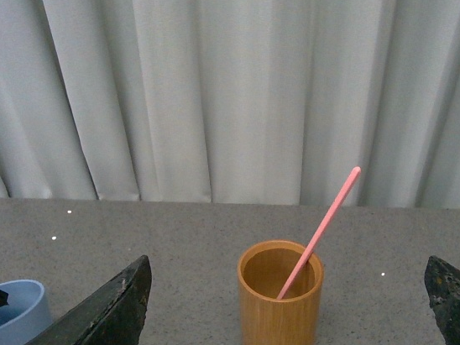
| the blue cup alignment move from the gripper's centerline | left: 22.9 cm, then down: 19.0 cm |
